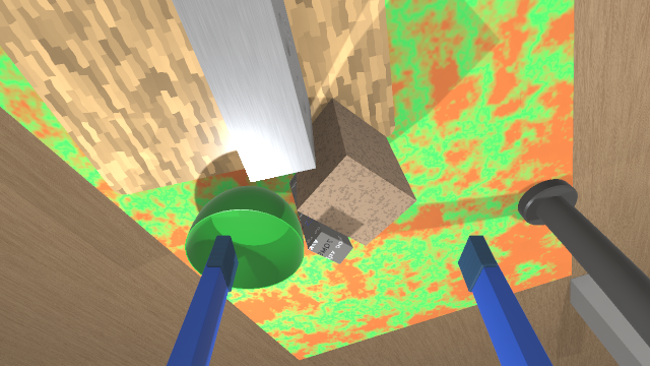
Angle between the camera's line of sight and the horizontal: 54°
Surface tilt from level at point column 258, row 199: 83°
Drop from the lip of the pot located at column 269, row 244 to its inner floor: 7.7cm
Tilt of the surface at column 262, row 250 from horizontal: 62°
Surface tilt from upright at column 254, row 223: 90°
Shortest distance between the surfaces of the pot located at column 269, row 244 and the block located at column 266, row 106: 9.6cm
